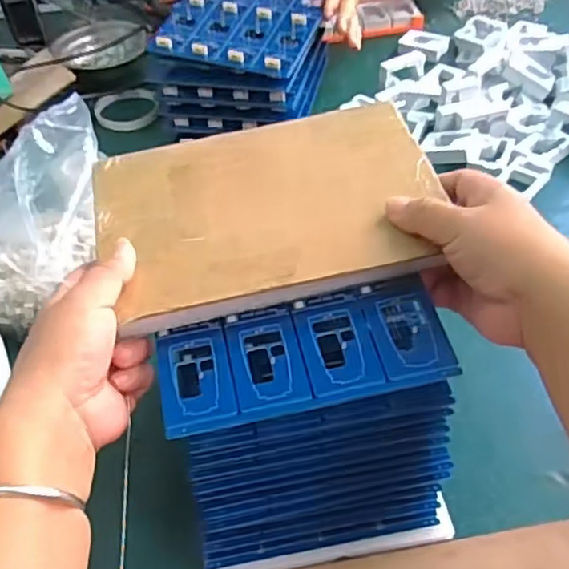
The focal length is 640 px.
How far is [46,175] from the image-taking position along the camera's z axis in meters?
0.59

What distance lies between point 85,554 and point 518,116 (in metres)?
0.67

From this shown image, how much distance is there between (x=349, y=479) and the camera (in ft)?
1.31

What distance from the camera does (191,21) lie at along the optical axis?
2.497ft

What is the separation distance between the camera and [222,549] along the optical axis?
1.329 ft

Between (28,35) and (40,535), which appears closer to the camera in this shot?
(40,535)

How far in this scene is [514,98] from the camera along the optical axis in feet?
2.53

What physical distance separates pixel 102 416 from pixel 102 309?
5.7 cm

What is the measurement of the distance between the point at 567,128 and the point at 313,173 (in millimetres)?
439

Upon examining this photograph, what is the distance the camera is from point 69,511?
0.961 feet

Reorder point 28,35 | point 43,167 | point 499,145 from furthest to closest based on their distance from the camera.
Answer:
1. point 28,35
2. point 499,145
3. point 43,167

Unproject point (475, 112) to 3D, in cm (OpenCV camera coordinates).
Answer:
(20.7, -17.9, 72.7)

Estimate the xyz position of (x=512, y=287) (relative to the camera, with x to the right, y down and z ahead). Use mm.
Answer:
(116, 3, 327)

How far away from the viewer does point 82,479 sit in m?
0.32

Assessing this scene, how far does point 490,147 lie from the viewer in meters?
0.72

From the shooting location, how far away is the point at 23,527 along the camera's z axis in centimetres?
26.7

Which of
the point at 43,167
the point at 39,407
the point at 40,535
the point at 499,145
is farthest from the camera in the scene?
the point at 499,145

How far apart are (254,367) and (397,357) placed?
0.08m

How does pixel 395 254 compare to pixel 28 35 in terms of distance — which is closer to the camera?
pixel 395 254

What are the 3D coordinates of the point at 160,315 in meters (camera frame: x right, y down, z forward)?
(-0.069, 0.019, 0.356)

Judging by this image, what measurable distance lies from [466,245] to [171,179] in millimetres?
198

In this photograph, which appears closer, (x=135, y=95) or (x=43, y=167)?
(x=43, y=167)

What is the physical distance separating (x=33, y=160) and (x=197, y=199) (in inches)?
10.32
